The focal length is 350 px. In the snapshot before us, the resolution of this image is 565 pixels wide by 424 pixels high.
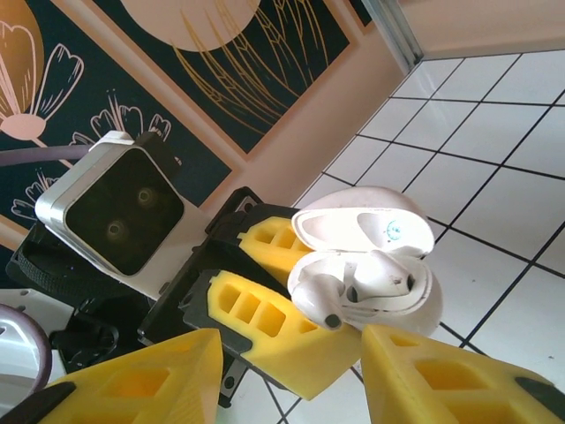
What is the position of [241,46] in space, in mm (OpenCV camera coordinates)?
(-73, -304, 624)

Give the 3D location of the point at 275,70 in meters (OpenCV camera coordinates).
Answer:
(-0.012, -0.276, 0.661)

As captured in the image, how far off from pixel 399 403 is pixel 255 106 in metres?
0.656

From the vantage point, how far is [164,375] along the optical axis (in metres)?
0.068

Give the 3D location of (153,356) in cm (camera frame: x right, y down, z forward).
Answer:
(-2.7, 3.0, 7.4)

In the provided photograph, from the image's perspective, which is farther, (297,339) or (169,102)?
(169,102)

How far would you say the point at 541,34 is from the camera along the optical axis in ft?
1.723

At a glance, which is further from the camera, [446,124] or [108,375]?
[446,124]

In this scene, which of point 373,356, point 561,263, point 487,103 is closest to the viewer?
point 373,356

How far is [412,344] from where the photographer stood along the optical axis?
0.251 ft

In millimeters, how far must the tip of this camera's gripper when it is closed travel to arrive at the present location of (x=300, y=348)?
24

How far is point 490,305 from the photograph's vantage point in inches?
13.24

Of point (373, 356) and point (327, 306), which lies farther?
point (327, 306)

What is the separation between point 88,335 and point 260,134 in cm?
51.6

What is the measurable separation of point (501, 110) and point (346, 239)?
0.478 metres

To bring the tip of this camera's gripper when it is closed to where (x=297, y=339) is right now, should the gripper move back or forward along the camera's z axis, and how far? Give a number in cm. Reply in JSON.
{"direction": "forward", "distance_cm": 2.2}

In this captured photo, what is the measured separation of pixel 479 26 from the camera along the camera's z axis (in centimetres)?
59.2

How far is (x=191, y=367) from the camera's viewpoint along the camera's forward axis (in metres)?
0.069

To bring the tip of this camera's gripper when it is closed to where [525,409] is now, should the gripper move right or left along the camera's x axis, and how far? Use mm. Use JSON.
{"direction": "right", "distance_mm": 35}

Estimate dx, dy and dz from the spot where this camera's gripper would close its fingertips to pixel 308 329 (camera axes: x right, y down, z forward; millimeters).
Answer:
(7, 4, 24)

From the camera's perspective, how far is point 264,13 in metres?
0.622

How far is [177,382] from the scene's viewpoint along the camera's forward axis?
2.51 inches

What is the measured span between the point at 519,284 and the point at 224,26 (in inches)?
22.90

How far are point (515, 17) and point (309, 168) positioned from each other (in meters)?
0.424

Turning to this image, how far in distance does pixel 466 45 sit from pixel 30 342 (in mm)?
774

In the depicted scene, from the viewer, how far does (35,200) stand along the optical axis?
568 mm

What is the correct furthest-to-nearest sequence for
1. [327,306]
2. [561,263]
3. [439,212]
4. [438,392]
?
[439,212], [561,263], [327,306], [438,392]
